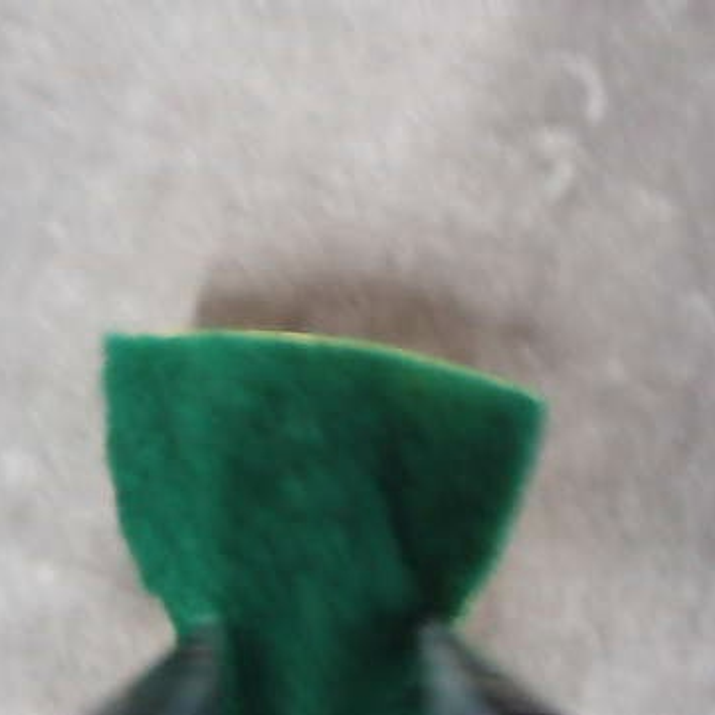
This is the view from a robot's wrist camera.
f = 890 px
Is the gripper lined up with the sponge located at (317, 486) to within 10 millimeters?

No

